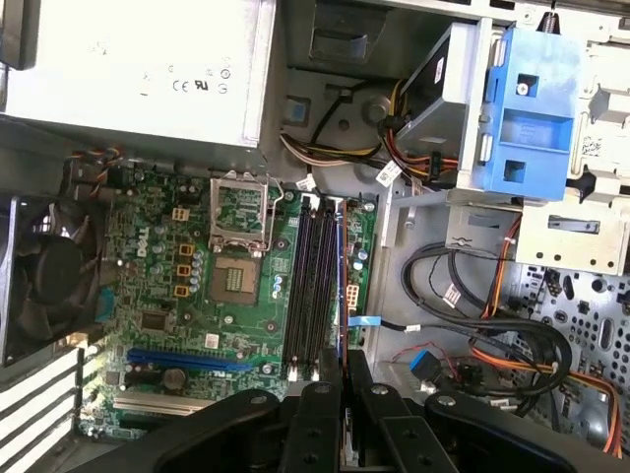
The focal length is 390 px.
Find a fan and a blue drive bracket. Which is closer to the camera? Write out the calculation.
Fan: pixel (44, 281), depth ≈ 23.2 cm
Blue drive bracket: pixel (527, 109), depth ≈ 19.3 cm
Depths: 19.3 < 23.2
Closer to the camera: blue drive bracket
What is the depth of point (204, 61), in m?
0.20
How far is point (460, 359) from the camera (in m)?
0.36
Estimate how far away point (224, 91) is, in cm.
19.8
